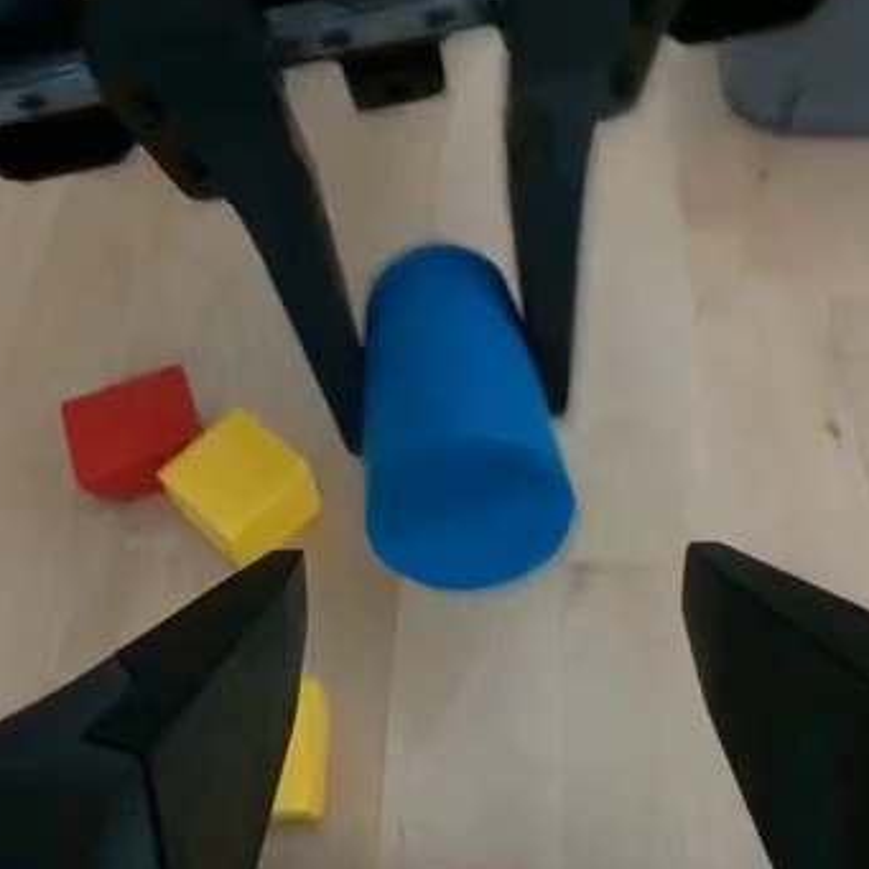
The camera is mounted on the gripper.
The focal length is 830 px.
my fingertips and the yellow cube at (238, 477), less than 0.07 meters apart?
(A) No (B) Yes

A

Tell me how far the end effector's fingertips are from the small red cube at (131, 421).
(A) 0.09 meters (B) 0.05 meters (C) 0.16 meters

C

